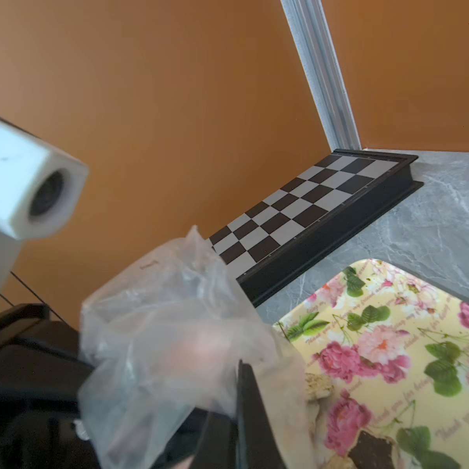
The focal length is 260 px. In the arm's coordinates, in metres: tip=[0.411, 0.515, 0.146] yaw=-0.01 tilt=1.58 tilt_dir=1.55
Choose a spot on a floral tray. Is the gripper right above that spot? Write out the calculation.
Floral tray: pixel (447, 383)
Going straight down, the gripper lands at: (239, 378)
Offset right in the image ≈ 0.087 m
Offset up in the image ≈ 0.046 m
Image right, in the arm's axes = (cos(yaw), sin(yaw)) = (cos(-0.01), sin(-0.01)) = (1.000, -0.010)
Image up, in the arm's axes = (-sin(yaw), cos(yaw)) = (0.010, 1.000)
Move = offset right × image right + offset up × image up = 0.087 × (1.000, -0.010) + 0.046 × (0.010, 1.000) = (0.087, 0.045) m
New position = tip + move = (0.411, 0.515) + (0.087, 0.045) = (0.498, 0.560) m
Length of the move = √(0.087² + 0.045²) = 0.098 m
Lined up (within 0.02 m)? 0.098 ≥ 0.02, so no
